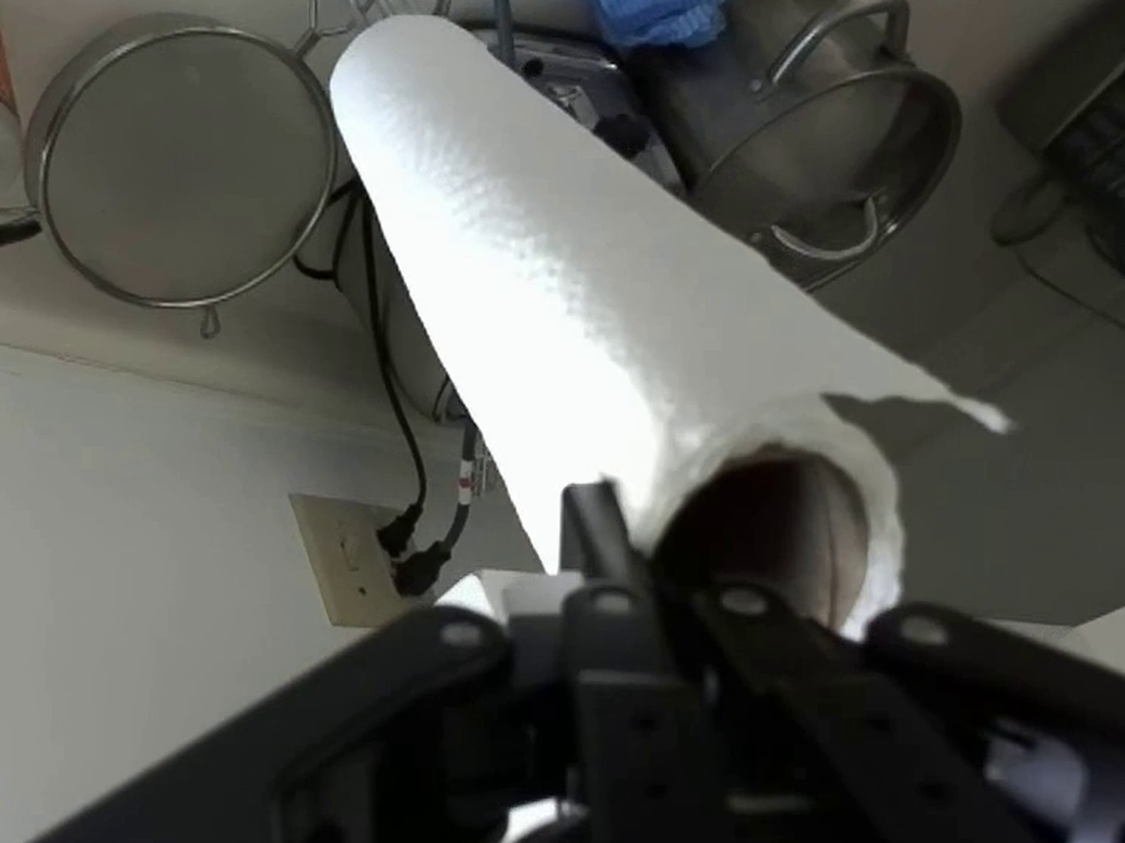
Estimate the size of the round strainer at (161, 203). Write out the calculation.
Actual size: about 19.1 cm
Endpoints: (122, 299), (234, 29)
Apparent size = sqrt((234 - 122)^2 + (299 - 29)^2) = 292 px
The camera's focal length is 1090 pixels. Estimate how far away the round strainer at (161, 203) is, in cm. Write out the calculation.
Depth = focal length * actual size / apparent size = 1090 * 19.1 / 292 = 71.3 cm
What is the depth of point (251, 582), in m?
0.735
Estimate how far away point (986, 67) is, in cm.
100.1
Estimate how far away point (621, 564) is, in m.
0.140
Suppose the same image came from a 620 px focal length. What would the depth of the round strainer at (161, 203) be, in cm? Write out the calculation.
Depth = focal length * actual size / apparent size = 620 * 19.1 / 292 = 40.6 cm
